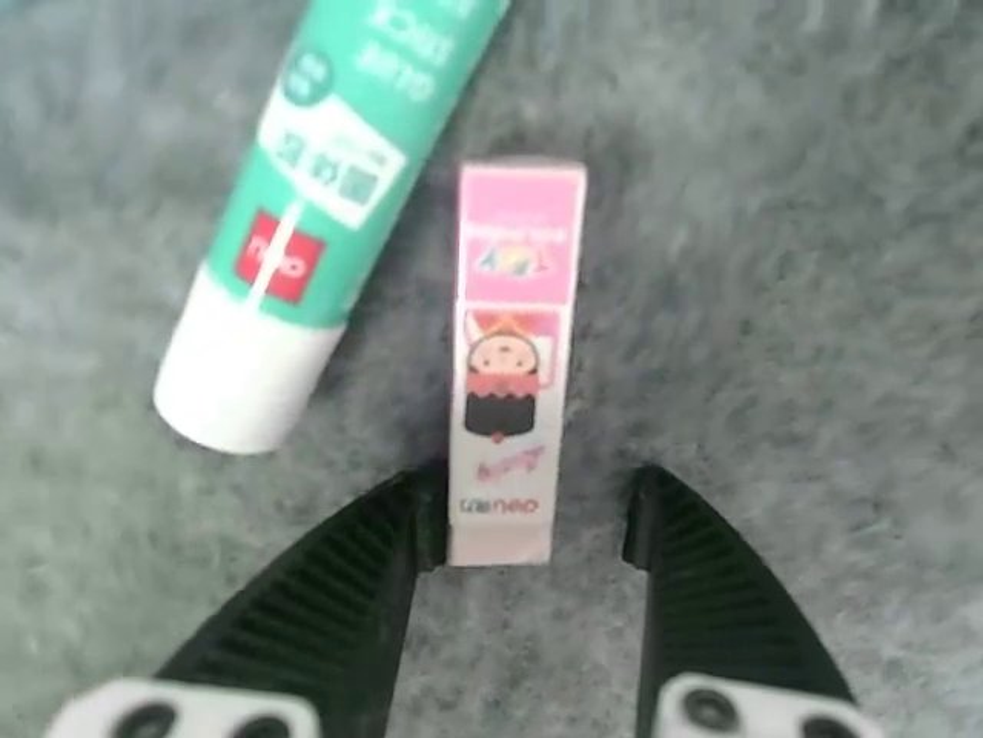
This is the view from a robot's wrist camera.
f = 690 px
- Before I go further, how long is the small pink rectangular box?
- About 6.3 centimeters
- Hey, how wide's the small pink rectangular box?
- About 1.6 centimeters
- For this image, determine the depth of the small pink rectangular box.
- About 9.0 centimeters
